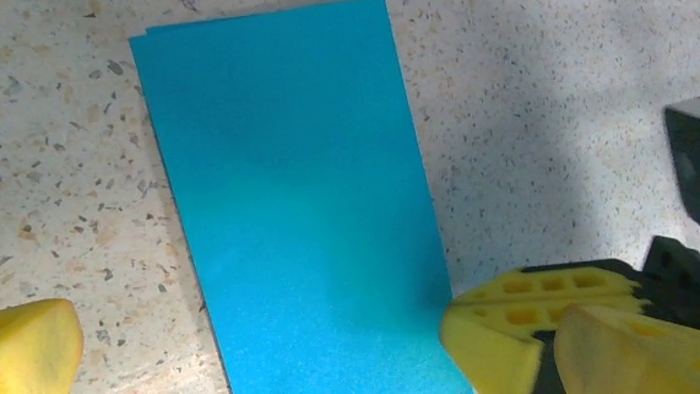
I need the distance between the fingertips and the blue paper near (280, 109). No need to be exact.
~0.09 meters.

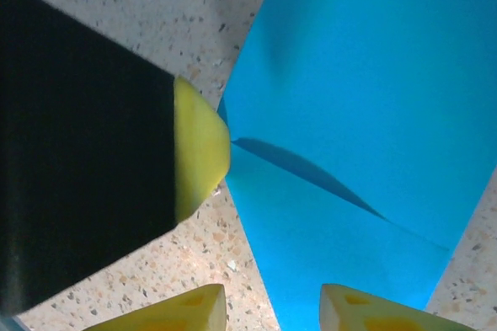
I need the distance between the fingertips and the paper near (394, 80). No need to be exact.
~0.09 meters.

